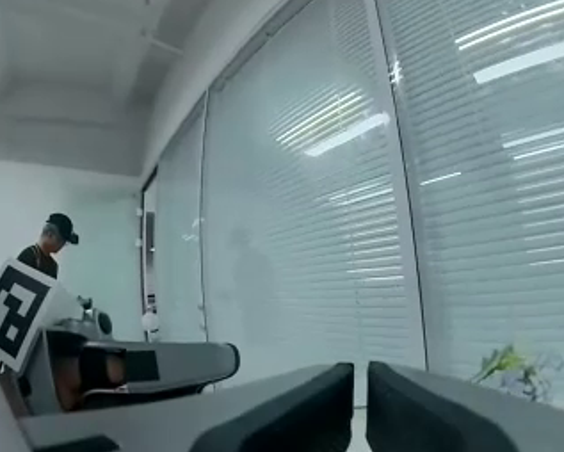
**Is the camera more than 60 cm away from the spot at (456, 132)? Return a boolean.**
false

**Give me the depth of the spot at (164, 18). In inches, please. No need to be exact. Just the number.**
82

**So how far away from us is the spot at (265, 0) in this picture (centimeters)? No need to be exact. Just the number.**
118

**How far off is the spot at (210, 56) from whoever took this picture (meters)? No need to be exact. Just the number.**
1.68

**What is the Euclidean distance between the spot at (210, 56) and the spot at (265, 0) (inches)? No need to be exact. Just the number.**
25

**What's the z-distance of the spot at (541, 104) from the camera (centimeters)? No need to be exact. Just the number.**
30

